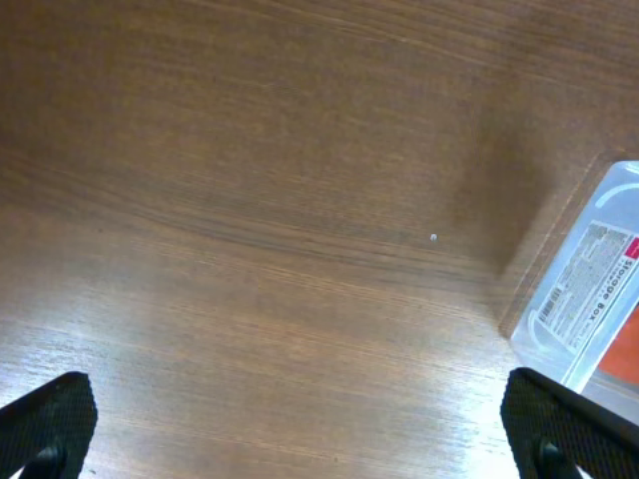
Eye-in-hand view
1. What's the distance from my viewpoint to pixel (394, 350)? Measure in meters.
0.356
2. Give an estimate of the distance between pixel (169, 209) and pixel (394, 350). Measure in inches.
8.3
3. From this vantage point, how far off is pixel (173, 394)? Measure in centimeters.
36.4
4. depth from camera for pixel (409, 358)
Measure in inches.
14.1
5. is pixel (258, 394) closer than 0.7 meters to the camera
Yes
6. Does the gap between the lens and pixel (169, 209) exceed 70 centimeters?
No
